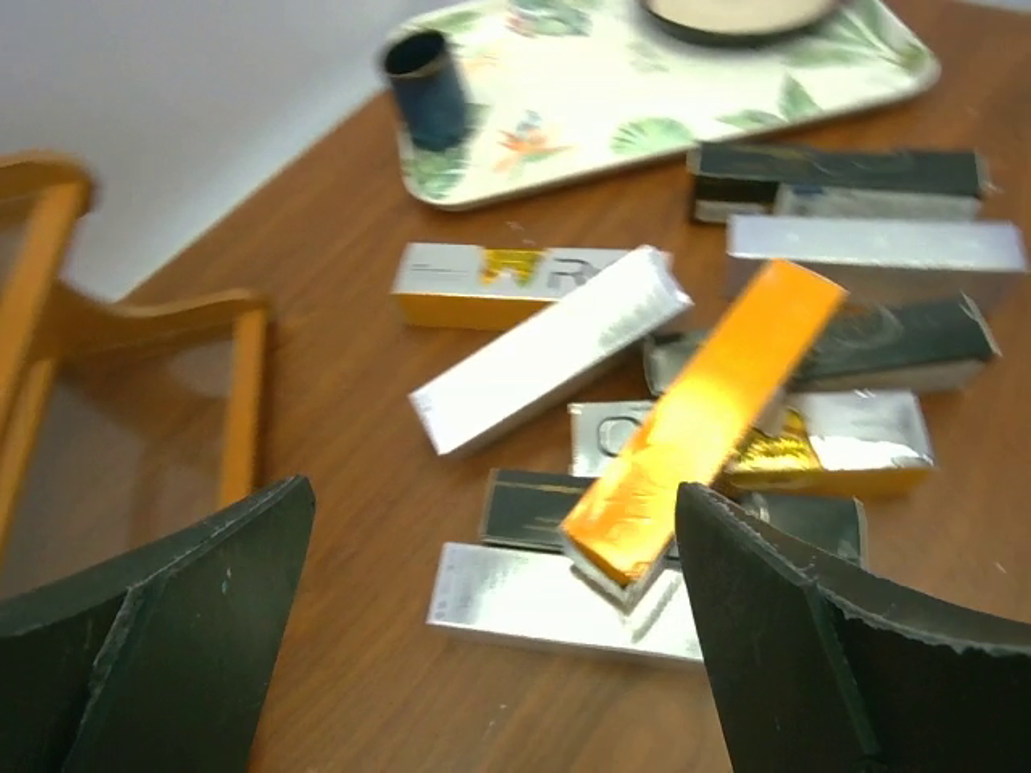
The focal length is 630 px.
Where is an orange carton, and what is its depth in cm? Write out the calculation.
Position in the image: (709, 416)
Endpoints: (660, 395), (737, 452)
Span in pixels = sqrt((737 - 660)**2 + (452 - 395)**2) = 96 px
Physical span ~ 4.2 cm
Depth = focal length * physical span / span in pixels = 630 * 4.2 / 96 = 27.6 cm
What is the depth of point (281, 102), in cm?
60.0
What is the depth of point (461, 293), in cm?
42.7
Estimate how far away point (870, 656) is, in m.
0.07
